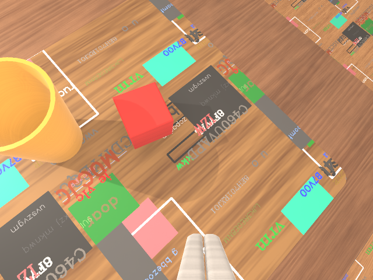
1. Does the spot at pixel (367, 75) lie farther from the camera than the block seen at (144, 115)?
yes
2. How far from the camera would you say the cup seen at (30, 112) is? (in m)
0.214 m
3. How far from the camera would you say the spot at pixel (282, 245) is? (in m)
0.230 m
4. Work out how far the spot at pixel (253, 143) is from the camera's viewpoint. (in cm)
25.7 cm
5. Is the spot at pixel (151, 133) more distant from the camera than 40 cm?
no
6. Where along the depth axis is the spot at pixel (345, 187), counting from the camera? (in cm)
25.3 cm
